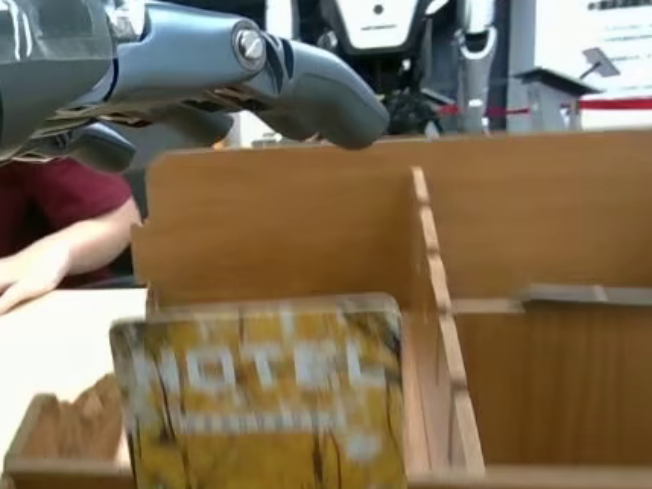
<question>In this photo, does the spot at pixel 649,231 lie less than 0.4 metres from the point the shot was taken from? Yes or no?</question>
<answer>Yes.</answer>
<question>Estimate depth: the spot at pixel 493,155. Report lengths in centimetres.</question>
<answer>23.1</answer>
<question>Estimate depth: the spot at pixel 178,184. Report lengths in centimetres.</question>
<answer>23.1</answer>
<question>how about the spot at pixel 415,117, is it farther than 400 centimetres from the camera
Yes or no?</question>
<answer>No.</answer>
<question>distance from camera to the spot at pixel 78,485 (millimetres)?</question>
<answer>127</answer>
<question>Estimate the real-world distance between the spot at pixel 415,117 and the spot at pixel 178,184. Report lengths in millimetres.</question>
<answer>1909</answer>
